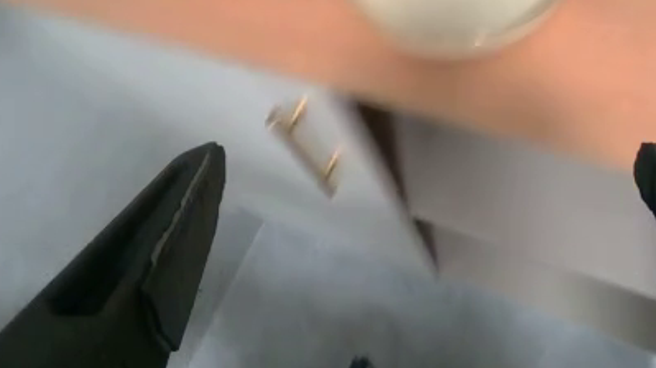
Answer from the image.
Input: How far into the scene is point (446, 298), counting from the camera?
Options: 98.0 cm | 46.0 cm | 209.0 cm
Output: 98.0 cm
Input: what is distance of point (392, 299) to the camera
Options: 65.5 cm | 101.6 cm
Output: 101.6 cm
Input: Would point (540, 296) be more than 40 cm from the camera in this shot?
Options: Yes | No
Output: Yes
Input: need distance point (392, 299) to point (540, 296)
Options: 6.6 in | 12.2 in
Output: 12.2 in
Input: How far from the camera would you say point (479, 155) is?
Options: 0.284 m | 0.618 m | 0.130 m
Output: 0.618 m
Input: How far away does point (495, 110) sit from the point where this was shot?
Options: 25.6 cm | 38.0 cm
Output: 25.6 cm
